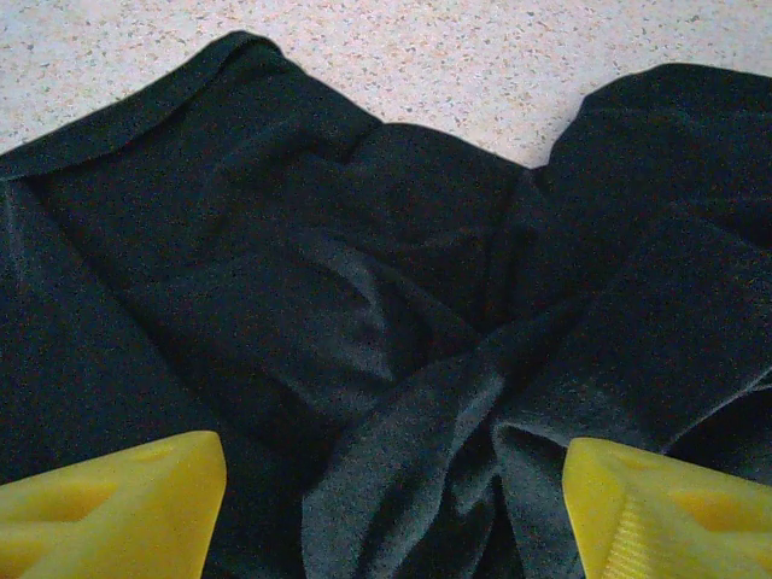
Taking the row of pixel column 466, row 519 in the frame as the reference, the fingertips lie above it.
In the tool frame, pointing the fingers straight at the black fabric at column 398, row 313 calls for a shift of 0.1 inches to the right and 0.9 inches down.
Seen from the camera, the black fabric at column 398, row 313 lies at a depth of 7.5 inches.
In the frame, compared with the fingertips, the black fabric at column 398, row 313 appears higher.
